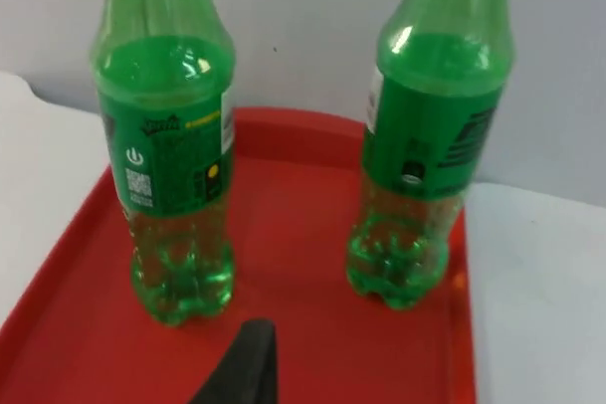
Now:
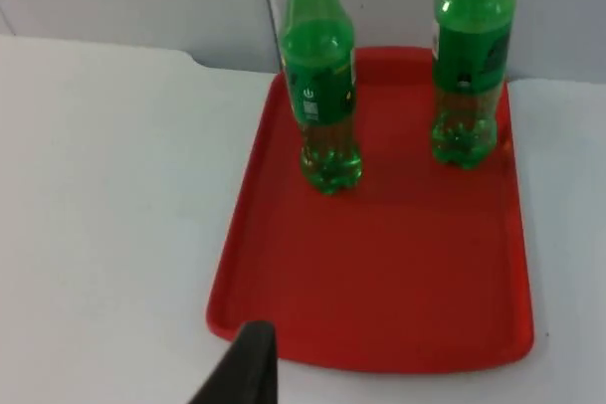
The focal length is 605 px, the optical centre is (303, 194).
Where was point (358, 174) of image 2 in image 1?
[226, 297]
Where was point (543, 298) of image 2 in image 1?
out of view
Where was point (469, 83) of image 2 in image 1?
[419, 179]
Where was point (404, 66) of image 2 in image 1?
[322, 139]
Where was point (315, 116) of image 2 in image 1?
[147, 200]
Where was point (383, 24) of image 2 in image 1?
[300, 77]
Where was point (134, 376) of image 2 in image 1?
out of view
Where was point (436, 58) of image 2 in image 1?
[371, 132]
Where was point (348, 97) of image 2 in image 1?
[212, 173]
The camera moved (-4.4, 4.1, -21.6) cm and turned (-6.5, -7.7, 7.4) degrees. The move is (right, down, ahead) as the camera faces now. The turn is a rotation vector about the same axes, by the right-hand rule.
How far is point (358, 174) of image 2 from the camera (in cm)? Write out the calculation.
Same point in image 1: (226, 297)
Lens distortion: small
With the camera's turn undone = (226, 297) rotated by (6.5, 7.7, -7.4) degrees = (317, 231)
Disparity in y = 231 - 174 = 57 px
Pixels from centre = 231 - 194 = 37 px
Depth = (focal length × move down - pixels from centre × move ahead) / disparity = (605 × 4.1 - 37 × (-21.6)) / 57 = (2480.5 - (-799.2)) / 57 = 3279.7 / 57 = 57.5 cm
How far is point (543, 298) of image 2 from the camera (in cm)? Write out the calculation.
Same point in image 1: out of view, so can't triangulate
Depth by eye ≈ 48.3 cm
